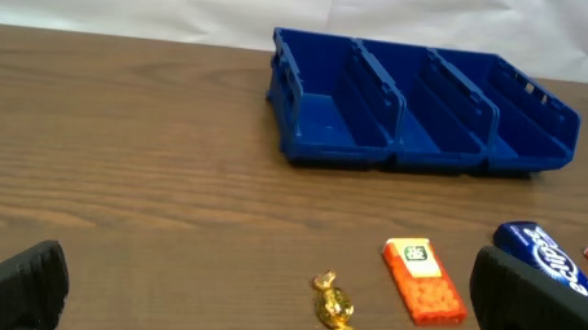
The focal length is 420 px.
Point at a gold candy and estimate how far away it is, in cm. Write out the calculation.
Pixel: (334, 307)
Edges: (318, 317), (351, 305)
Size in the image = √((351 − 318)² + (317 − 305)²) = 35 px
Real size ≈ 2.3 cm
Depth = focal length × real size / size in the image = 420 × 2.3 / 35 = 27.6 cm
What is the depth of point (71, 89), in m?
0.454
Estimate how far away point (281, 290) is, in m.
0.286
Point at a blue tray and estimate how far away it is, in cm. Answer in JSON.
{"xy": [382, 104], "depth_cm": 40.4}
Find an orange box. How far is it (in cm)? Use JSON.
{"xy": [431, 298], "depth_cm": 28.8}
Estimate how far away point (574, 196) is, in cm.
44.0
